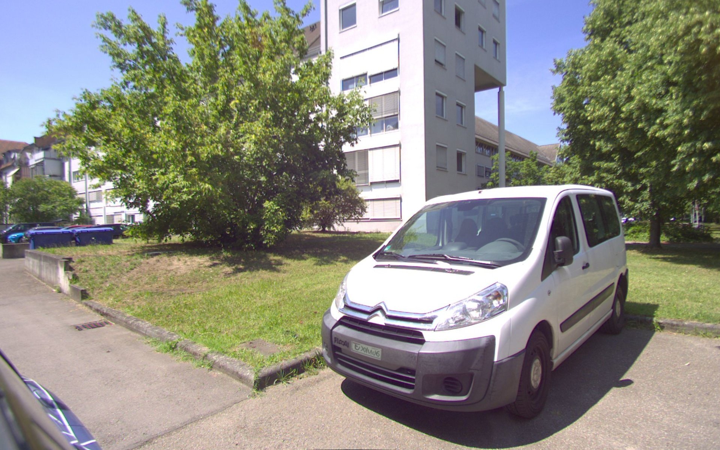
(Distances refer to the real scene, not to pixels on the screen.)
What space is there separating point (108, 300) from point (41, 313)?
1.11 m

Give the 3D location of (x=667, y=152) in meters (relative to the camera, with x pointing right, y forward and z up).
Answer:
(9.25, 11.04, 2.05)

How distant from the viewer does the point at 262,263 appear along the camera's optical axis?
9170mm

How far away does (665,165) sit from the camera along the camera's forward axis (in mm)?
11666

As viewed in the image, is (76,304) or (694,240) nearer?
(76,304)

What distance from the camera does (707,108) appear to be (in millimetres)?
8308

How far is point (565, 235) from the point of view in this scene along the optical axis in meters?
3.15

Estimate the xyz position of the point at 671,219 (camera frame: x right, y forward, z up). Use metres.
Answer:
(11.86, 13.98, 0.17)

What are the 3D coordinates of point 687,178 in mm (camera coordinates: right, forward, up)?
(9452, 10626, 1249)

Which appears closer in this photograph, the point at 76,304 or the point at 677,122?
the point at 76,304

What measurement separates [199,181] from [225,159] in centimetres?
258

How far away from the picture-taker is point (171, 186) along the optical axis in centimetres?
1046

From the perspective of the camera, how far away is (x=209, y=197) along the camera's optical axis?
10162 millimetres

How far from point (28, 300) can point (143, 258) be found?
92.1 inches

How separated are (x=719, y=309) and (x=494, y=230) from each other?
3440mm

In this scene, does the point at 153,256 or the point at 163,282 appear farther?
the point at 153,256

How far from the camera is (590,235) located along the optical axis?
150 inches

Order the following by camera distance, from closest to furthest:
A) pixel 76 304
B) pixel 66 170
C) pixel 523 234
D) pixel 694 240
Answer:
1. pixel 523 234
2. pixel 76 304
3. pixel 694 240
4. pixel 66 170

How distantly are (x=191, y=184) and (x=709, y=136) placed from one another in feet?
39.5

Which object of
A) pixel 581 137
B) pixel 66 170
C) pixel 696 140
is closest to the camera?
pixel 696 140

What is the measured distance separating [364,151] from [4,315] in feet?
62.7

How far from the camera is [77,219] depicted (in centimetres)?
5145

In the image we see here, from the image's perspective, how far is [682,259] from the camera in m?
12.8
